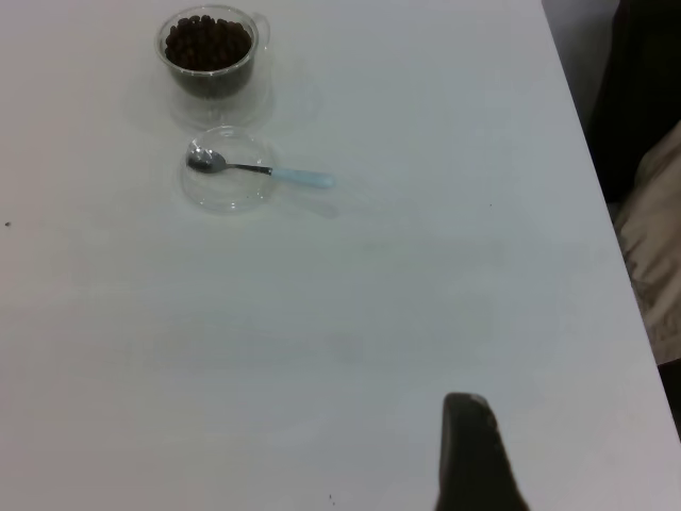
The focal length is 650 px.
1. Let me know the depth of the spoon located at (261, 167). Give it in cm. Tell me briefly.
57.5 centimeters, roughly.
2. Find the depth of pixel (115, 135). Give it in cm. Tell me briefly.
Roughly 59.1 centimeters.
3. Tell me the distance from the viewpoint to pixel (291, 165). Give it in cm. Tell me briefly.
Pixel (291, 165) sits about 57.9 centimeters away.
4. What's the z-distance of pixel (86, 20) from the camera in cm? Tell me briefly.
Depth: 66.5 centimeters.
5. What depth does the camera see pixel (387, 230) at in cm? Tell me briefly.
I'd say 54.7 centimeters.
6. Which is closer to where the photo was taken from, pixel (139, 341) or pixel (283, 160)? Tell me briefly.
The closer one is pixel (139, 341).
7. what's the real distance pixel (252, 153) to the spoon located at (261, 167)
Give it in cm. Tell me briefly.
Around 1.9 centimeters.
